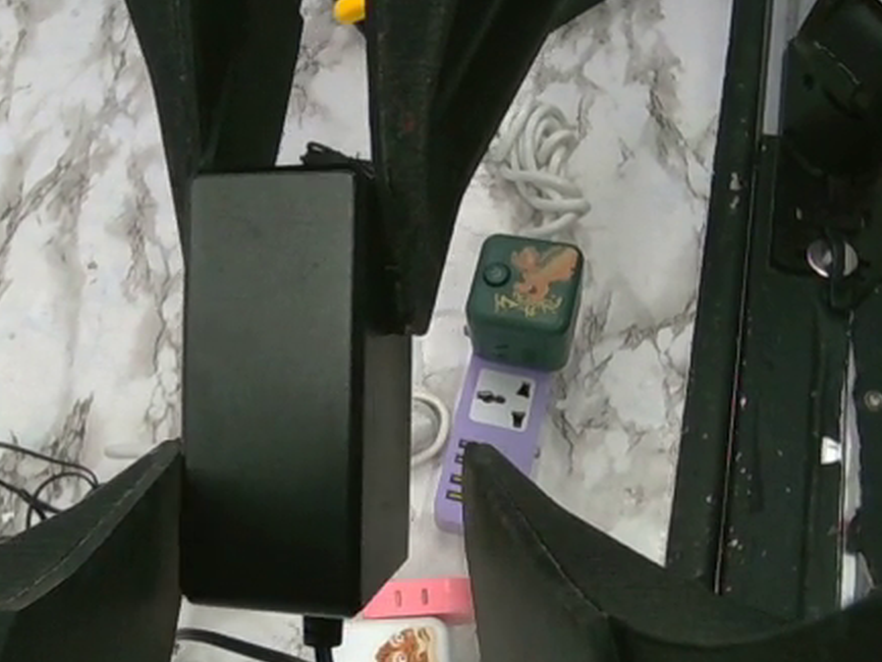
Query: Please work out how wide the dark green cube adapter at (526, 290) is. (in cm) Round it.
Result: The dark green cube adapter at (526, 290): about 6 cm.
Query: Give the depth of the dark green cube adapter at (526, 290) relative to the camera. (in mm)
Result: Roughly 434 mm from the viewpoint.
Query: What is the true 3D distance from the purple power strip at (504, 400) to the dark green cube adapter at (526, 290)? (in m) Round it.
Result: About 0.07 m, straight-line.
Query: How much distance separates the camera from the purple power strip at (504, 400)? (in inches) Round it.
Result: It's 19 in away.
